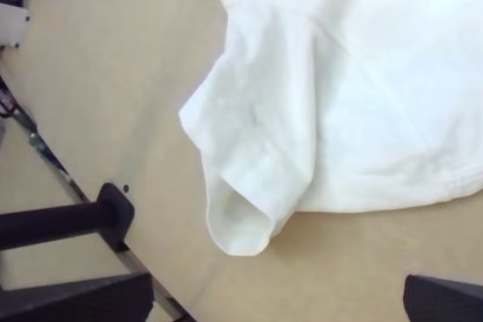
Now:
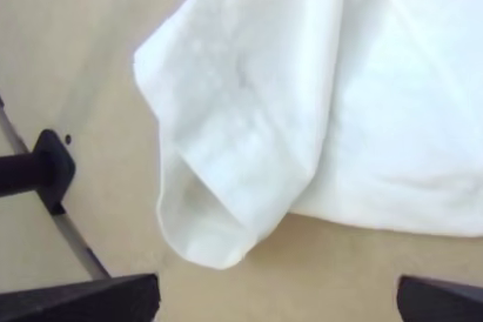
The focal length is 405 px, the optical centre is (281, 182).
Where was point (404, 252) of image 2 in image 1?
[388, 227]
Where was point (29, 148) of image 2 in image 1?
[92, 199]
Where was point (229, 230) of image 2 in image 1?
[258, 230]
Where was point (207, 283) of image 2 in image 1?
[247, 280]
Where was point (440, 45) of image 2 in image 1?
[386, 74]
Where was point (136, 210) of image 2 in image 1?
[187, 234]
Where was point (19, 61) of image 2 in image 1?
[75, 132]
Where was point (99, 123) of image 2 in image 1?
[151, 172]
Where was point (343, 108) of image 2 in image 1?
[326, 130]
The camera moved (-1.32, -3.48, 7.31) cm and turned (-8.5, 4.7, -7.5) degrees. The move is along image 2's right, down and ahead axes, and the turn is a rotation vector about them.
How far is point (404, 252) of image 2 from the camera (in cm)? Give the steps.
Match in image 1: (388, 227)
Lens distortion: too large to triangulate
Depth ≈ 18.4 cm
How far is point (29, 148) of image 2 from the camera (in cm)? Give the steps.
Match in image 1: (92, 199)
Lens distortion: too large to triangulate
Depth ≈ 28.3 cm
